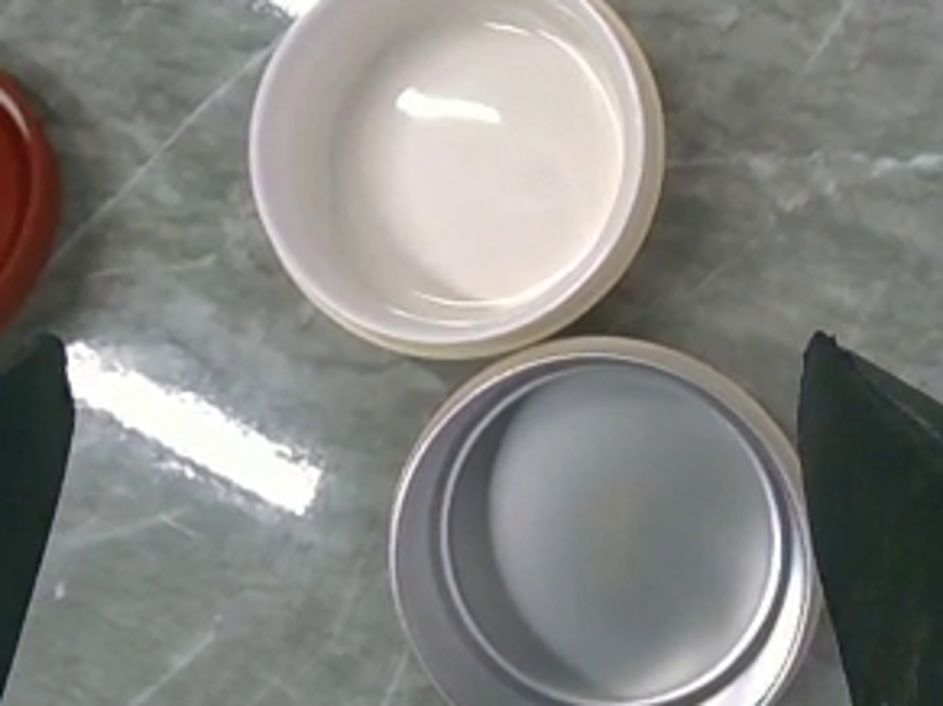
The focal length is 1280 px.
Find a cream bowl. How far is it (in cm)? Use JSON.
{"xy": [458, 121], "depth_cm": 38.8}
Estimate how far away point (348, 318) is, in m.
0.353
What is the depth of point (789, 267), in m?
0.381
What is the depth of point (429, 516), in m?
0.358
